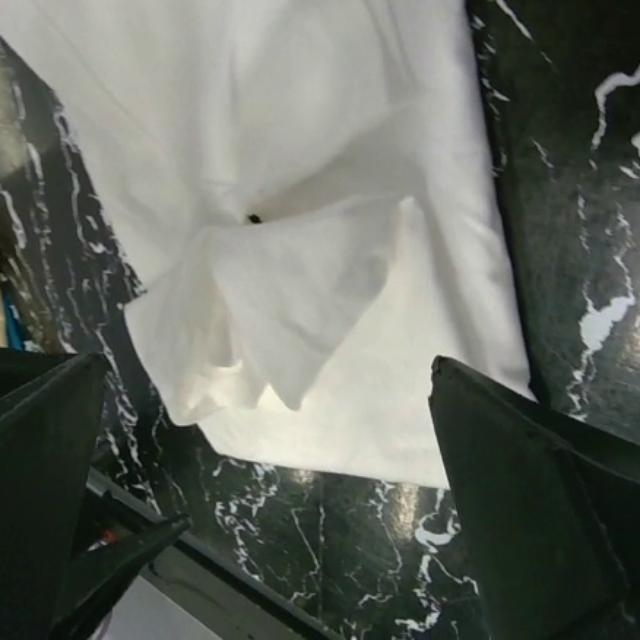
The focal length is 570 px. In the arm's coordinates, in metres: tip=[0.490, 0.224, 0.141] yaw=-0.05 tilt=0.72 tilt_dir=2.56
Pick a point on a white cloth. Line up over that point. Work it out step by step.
White cloth: pixel (285, 81)
Spot straight below the gripper: (436, 229)
Gap right in the picture ≈ -0.071 m
Gap up in the picture ≈ 0.050 m
Picture right, in the arm's axes = (cos(yaw), sin(yaw)) = (cos(-0.05), sin(-0.05)) = (0.999, -0.050)
Picture up, in the arm's axes = (-sin(yaw), cos(yaw)) = (0.050, 0.999)
Move = gap right * picture right + gap up * picture up = -0.071 * (0.999, -0.050) + 0.050 * (0.050, 0.999) = (-0.068, 0.053) m
New position = tip + move = (0.490, 0.224) + (-0.068, 0.053) = (0.422, 0.277) m
Distance to move = sqrt((-0.068)^2 + 0.053^2) = 0.086 m
Lined up before the move (within 0.02 m)? 0.086 >= 0.02, so no
